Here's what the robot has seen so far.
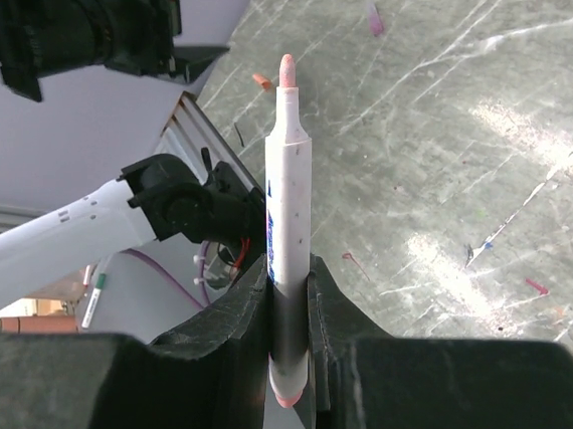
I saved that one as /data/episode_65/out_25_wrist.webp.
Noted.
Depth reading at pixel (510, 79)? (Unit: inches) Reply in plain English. From where the picture was taken, pixel (510, 79) is about 12.3 inches away.
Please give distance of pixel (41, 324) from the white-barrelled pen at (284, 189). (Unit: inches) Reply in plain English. The actual distance between pixel (41, 324) and the white-barrelled pen at (284, 189) is close to 35.5 inches.
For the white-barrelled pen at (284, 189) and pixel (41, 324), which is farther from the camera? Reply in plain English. Comparing pixel (41, 324) and the white-barrelled pen at (284, 189), the more distant object is pixel (41, 324).
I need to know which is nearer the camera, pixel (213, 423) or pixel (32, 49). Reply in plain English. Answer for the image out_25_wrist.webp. Of pixel (213, 423) and pixel (32, 49), the lower depth value goes to pixel (213, 423).
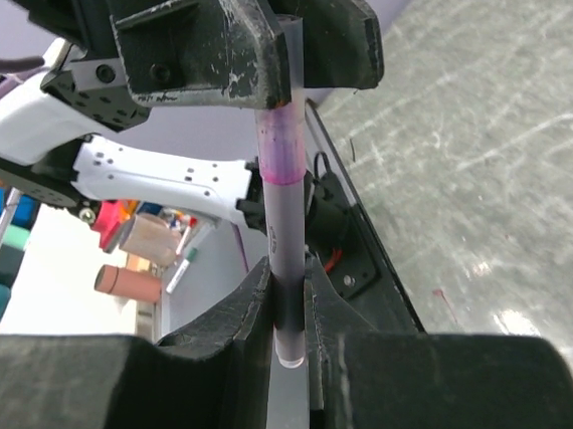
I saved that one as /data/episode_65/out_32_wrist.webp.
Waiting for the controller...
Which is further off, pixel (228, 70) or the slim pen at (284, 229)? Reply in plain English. When pixel (228, 70) and the slim pen at (284, 229) are compared by camera distance, the farther is the slim pen at (284, 229).
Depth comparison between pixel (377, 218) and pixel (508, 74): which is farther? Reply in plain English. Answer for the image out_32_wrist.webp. Out of pixel (377, 218) and pixel (508, 74), the one further from the camera is pixel (377, 218).
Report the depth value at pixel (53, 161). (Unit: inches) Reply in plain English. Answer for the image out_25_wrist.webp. The range from the camera to pixel (53, 161) is 25.8 inches.
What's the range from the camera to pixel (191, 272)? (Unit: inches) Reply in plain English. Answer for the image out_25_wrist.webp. Seen from the camera, pixel (191, 272) lies at a depth of 22.9 inches.
